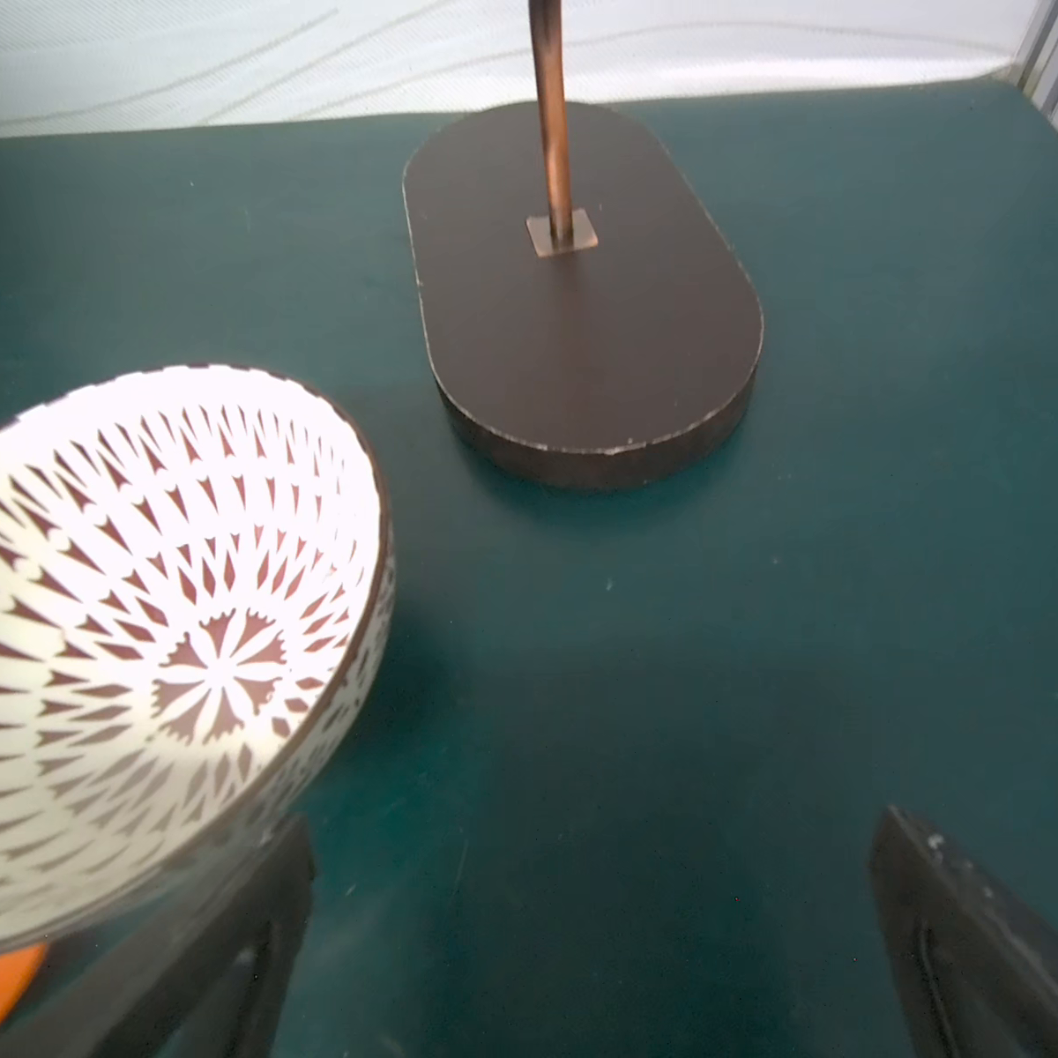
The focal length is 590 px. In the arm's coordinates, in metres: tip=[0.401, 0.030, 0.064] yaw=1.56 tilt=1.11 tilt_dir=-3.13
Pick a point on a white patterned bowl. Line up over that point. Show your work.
White patterned bowl: at (63, 660)
Where the gripper would land: (584, 903)
Error right in the image ≈ -0.129 m
Error up in the image ≈ 0.044 m
Image right, in the arm's axes = (cos(yaw), sin(yaw)) = (cos(1.56), sin(1.56)) = (0.011, 1.000)
Image up, in the arm's axes = (-sin(yaw), cos(yaw)) = (-1.000, 0.011)
Move = error right · image right + error up · image up = -0.129 · (0.011, 1.000) + 0.044 · (-1.000, 0.011) = (-0.045, -0.129) m
Target = tip + move = (0.401, 0.030) + (-0.045, -0.129) = (0.356, -0.099) m
Length of the move = √((-0.045)² + (-0.129)²) = 0.137 m
Lined up already (within 0.02 m)? 0.137 ≥ 0.02, so no
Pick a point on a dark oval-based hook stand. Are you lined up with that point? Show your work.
Dark oval-based hook stand: at (586, 321)
Where the gripper would land: (584, 903)
Error right in the image ≈ 0.001 m
Error up in the image ≈ 0.182 m
Image right, in the arm's axes = (cos(yaw), sin(yaw)) = (cos(1.56), sin(1.56)) = (0.011, 1.000)
Image up, in the arm's axes = (-sin(yaw), cos(yaw)) = (-1.000, 0.011)
Move = error right · image right + error up · image up = 0.001 · (0.011, 1.000) + 0.182 · (-1.000, 0.011) = (-0.182, 0.003) m
Target = tip + move = (0.401, 0.030) + (-0.182, 0.003) = (0.219, 0.033) m
Length of the move = √((-0.182)² + 0.003²) = 0.182 m
Lined up (within 0.02 m)? 0.182 ≥ 0.02, so no
